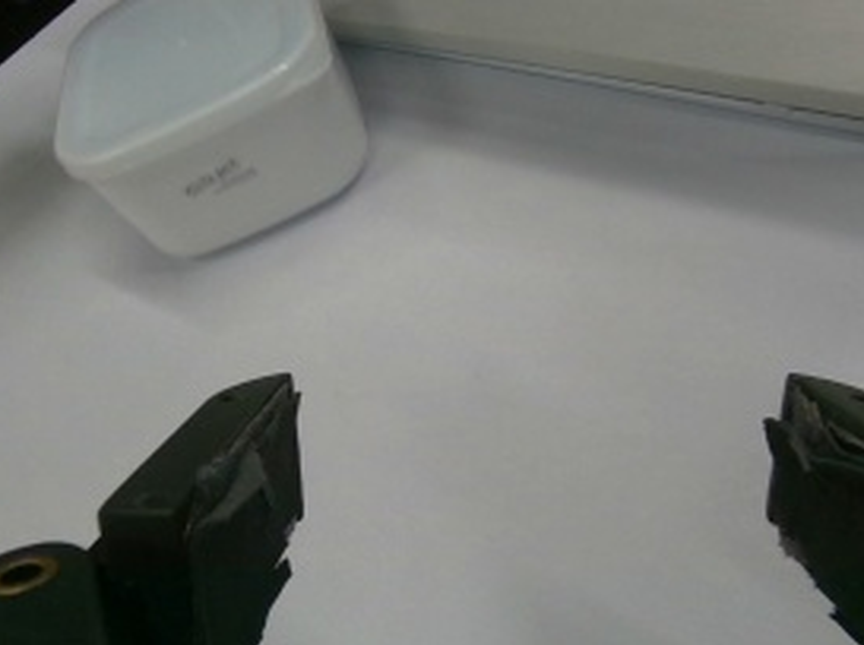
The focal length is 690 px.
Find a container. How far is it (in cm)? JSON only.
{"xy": [210, 121], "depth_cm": 25.9}
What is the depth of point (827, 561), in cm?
8.7
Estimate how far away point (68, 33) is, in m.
0.471
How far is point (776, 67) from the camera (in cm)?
24.0
